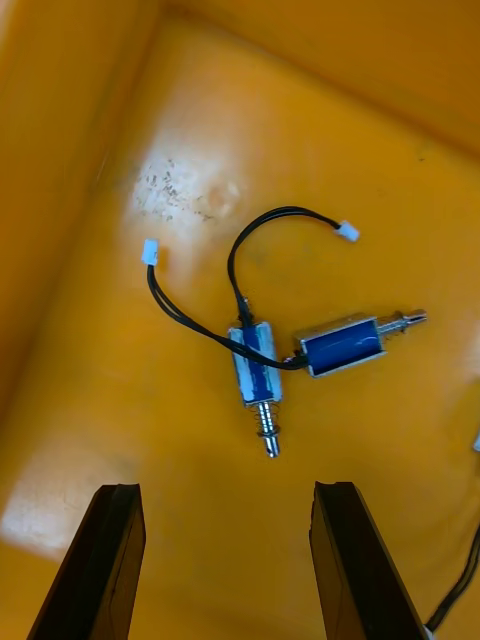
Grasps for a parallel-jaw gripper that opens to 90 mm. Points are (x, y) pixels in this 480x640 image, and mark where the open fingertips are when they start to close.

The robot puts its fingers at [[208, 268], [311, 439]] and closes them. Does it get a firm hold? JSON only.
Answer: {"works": true}

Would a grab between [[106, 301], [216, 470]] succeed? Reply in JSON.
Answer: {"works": false, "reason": "misses"}

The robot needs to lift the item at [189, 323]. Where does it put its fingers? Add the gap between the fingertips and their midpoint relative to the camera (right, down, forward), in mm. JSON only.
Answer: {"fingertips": [[188, 369], [287, 301]], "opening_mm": 46, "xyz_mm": [3, 10, 149]}

